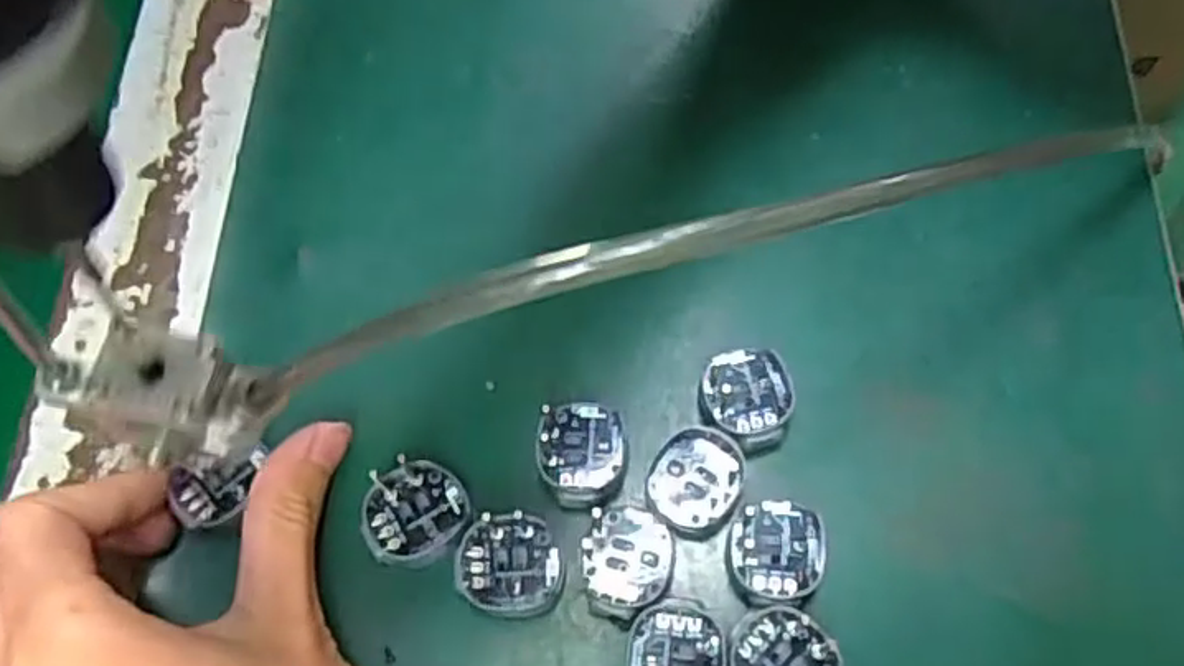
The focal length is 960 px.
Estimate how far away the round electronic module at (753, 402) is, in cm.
27.3
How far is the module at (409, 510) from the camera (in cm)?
26.4
